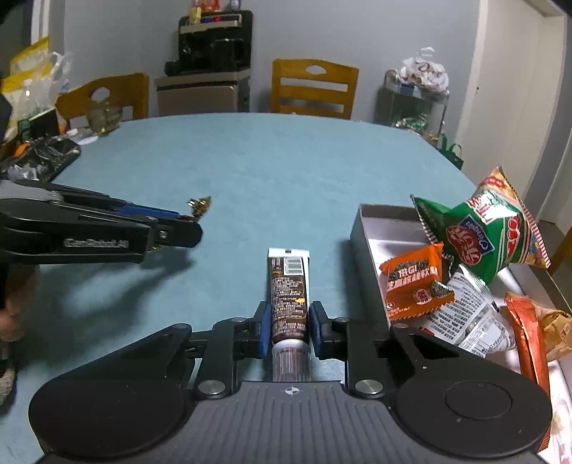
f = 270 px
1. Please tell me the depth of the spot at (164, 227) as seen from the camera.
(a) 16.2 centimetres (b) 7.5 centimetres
(a)
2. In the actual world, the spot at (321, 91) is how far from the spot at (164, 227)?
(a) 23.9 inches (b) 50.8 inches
(b)
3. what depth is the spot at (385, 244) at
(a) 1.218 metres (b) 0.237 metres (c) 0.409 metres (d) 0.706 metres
(b)
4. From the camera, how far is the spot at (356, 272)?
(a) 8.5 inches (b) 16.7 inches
(a)
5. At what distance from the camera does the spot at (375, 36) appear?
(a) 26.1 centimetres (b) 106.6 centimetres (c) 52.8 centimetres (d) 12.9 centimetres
(b)
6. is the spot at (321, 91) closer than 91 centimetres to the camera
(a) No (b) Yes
(a)
